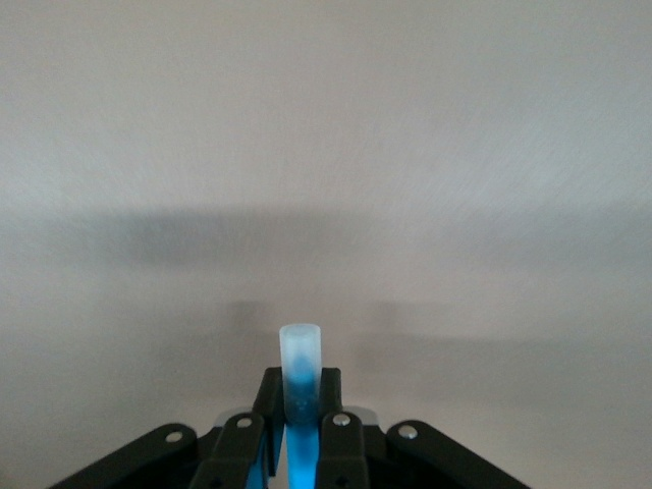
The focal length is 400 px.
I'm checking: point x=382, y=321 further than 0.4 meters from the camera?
no
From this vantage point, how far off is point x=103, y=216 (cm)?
22 centimeters
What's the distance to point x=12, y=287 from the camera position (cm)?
23 centimeters
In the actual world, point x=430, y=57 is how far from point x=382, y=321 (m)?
0.14 meters
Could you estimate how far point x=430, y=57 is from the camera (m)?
0.20 meters
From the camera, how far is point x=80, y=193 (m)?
0.22 meters
